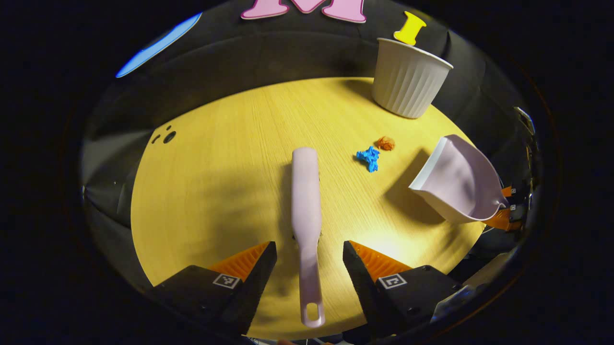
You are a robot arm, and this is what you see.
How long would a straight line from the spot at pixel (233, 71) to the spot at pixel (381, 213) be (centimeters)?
Around 49.9 cm.
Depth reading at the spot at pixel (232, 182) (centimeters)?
Looks like 24.3 cm.
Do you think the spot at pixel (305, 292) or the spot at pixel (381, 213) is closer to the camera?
The spot at pixel (305, 292).
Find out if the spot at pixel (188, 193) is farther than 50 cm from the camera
no
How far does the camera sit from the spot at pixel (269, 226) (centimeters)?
Around 20.7 cm.
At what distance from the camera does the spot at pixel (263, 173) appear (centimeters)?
Around 25.0 cm.
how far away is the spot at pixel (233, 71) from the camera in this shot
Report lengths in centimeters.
The spot at pixel (233, 71) sits about 28.1 cm away.
